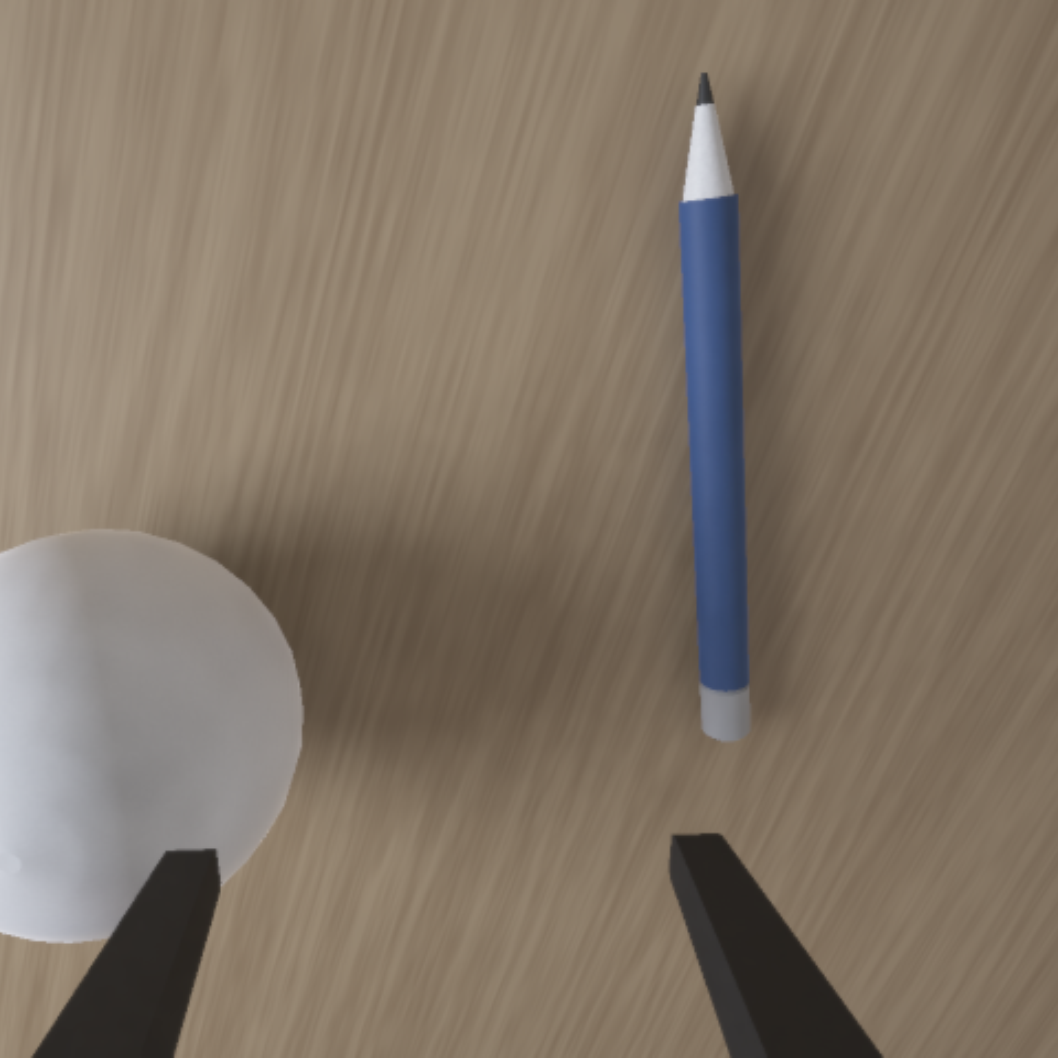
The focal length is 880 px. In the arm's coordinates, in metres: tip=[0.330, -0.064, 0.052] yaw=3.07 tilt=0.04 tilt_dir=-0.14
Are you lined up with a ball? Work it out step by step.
Ball: at (82, 730)
Spot straight below the gripper: (451, 622)
Gap right in the picture ≈ -0.052 m
Gap up in the picture ≈ 0.016 m, after correcting for the viewing angle (in raw pixels, the point is below the landing spot)
Picture right, in the arm's axes = (cos(yaw), sin(yaw)) = (cos(3.07), sin(3.07)) = (-0.997, 0.072)
Picture up, in the arm's axes = (-sin(yaw), cos(yaw)) = (-0.072, -0.997)
Move = gap right · picture right + gap up · picture up = -0.052 · (-0.997, 0.072) + 0.016 · (-0.072, -0.997) = (0.051, -0.020) m
Target = tip + move = (0.330, -0.064) + (0.051, -0.020) = (0.381, -0.084) m
Length of the move = √(0.051² + (-0.020)²) = 0.055 m
Lined up (within 0.02 m)? 0.055 ≥ 0.02, so no
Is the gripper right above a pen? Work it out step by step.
Pen: at (715, 424)
Spot straight below the gripper: (451, 622)
Gap right in the picture ≈ 0.052 m
Gap up in the picture ≈ 0.046 m
Picture right, in the arm's axes = (cos(yaw), sin(yaw)) = (cos(3.07), sin(3.07)) = (-0.997, 0.072)
Picture up, in the arm's axes = (-sin(yaw), cos(yaw)) = (-0.072, -0.997)
Move = gap right · picture right + gap up · picture up = 0.052 · (-0.997, 0.072) + 0.046 · (-0.072, -0.997) = (-0.055, -0.042) m
Target = tip + move = (0.330, -0.064) + (-0.055, -0.042) = (0.275, -0.106) m
Length of the move = √((-0.055)² + (-0.042)²) = 0.069 m
Lined up (within 0.02 m)? 0.069 ≥ 0.02, so no
